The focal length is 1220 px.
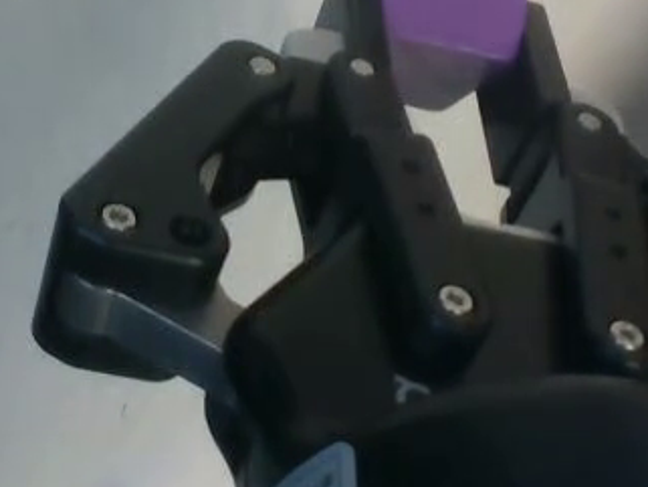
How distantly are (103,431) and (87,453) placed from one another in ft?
0.045

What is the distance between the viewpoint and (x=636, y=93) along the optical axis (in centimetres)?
40.9

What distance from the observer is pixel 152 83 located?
0.399 m

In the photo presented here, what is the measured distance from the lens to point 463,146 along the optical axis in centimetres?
41.7

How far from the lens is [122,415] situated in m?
0.477

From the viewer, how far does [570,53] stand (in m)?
0.400

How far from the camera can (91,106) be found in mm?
402

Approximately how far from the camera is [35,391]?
46.9cm

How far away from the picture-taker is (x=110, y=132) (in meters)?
0.408

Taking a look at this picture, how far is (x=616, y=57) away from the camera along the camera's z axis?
40.1 cm

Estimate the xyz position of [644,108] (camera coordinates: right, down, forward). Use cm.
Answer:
(10.6, -4.5, 41.2)

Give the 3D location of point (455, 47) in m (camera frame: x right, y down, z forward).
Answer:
(0.023, -0.034, 0.216)

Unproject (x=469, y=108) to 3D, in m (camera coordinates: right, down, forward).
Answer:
(0.048, -0.045, 0.410)
